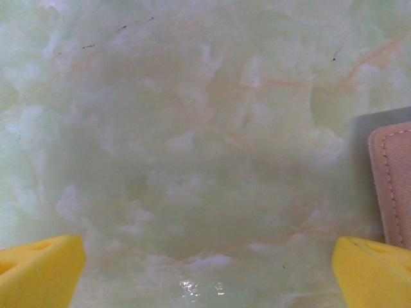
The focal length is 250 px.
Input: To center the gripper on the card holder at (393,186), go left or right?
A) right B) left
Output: A
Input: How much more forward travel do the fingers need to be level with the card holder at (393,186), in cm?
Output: 0.6cm
